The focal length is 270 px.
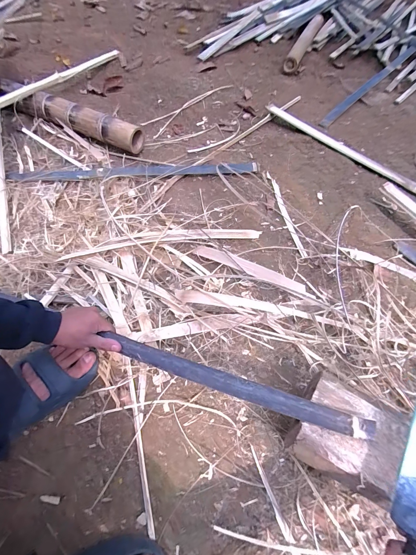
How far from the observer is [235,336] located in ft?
1.875

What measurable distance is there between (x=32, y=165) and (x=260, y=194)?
695mm

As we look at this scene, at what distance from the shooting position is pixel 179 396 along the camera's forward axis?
52.5cm

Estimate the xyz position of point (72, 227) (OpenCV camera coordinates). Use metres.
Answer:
(-0.349, -0.128, 0.691)

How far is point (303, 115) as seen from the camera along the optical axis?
3.215ft

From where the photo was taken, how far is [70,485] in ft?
1.490

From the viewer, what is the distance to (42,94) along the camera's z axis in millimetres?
856

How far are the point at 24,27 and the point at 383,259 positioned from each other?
6.777 ft

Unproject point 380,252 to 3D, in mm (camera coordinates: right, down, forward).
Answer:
(438, -63, 680)

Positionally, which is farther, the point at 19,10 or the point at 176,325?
the point at 19,10

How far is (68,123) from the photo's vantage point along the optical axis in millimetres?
857

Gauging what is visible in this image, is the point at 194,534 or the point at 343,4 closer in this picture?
the point at 194,534

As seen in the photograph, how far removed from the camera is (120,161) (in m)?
0.857

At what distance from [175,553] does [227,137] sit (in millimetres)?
1036

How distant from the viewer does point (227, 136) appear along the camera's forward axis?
3.024ft

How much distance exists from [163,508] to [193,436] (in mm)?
111

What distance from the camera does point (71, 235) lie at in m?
0.683

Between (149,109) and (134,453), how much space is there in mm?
1021

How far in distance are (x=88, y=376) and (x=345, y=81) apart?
4.672 ft

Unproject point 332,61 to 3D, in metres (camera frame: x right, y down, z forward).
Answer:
(0.567, -0.989, 1.222)

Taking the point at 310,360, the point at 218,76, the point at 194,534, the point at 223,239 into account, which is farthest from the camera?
the point at 218,76

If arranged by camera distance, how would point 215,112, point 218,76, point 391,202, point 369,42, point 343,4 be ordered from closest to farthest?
point 391,202, point 215,112, point 218,76, point 369,42, point 343,4
